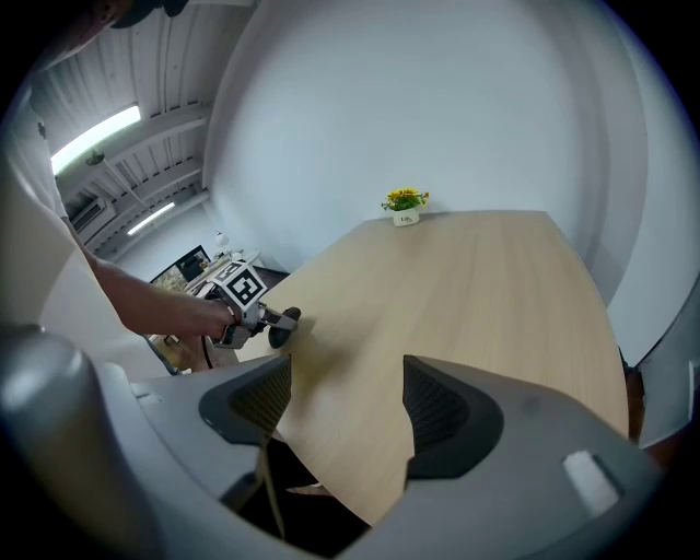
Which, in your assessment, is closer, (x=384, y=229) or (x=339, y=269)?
(x=339, y=269)

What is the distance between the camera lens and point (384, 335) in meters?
0.30

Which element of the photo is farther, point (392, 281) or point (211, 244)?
point (211, 244)

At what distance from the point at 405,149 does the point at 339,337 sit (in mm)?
856

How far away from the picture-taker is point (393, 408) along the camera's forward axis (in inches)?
7.42

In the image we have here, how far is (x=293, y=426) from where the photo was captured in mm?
202

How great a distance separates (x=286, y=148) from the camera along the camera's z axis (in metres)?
1.05

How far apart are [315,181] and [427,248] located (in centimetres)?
99.3

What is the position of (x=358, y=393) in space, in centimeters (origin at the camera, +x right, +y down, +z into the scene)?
(1.1, 17.8, 22.5)

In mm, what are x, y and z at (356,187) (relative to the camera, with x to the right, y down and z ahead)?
(32, -560, 948)

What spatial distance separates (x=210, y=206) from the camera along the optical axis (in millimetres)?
3363

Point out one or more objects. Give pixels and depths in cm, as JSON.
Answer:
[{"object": "mouse", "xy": [278, 338], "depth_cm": 34.6}]

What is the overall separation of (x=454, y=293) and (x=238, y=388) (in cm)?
37.3

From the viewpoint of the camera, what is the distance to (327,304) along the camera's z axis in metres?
0.45

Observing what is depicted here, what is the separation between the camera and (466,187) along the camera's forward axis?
0.59 meters

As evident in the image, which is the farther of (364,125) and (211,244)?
(211,244)

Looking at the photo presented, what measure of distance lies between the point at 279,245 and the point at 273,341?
196.8 cm

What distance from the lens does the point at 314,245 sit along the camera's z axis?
158.3cm
